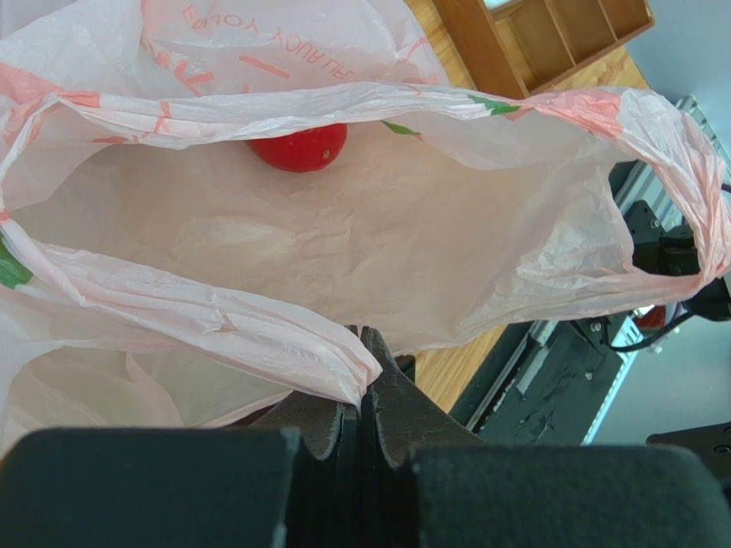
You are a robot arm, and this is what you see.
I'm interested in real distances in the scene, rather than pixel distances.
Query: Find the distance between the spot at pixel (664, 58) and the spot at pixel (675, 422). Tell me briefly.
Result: Looks like 19.3 inches.
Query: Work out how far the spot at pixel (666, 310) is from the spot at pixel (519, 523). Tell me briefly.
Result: Roughly 27.3 inches.
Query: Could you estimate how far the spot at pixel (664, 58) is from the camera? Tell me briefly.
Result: Its depth is about 26.9 inches.
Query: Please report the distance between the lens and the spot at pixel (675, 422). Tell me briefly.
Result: Roughly 23.7 inches.
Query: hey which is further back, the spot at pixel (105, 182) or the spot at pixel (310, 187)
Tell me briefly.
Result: The spot at pixel (310, 187) is further.
